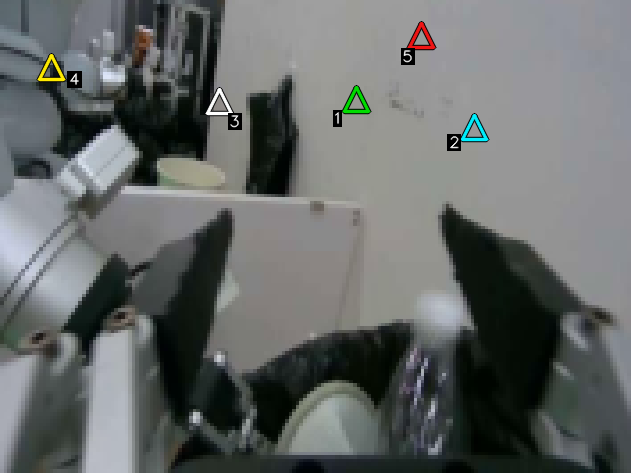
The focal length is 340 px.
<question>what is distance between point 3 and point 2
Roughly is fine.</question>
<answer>144cm</answer>
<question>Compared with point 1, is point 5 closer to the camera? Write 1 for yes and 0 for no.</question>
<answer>1</answer>
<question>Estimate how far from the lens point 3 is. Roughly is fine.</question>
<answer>184cm</answer>
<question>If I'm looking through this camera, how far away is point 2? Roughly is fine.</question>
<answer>77cm</answer>
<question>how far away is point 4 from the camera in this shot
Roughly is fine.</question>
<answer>74cm</answer>
